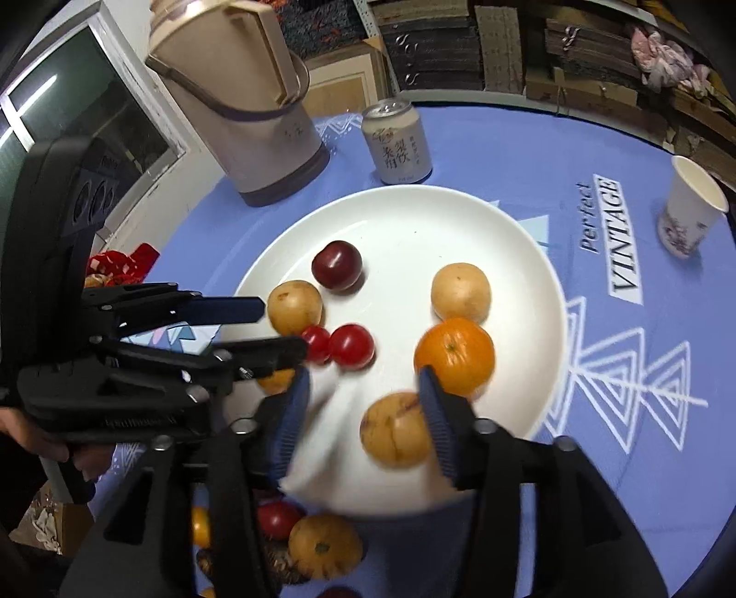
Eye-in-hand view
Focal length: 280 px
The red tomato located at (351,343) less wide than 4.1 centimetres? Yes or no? yes
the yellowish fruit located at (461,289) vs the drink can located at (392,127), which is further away I'd go with the drink can.
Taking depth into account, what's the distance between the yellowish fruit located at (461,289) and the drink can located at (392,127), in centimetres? Around 17.8 centimetres, point to point.
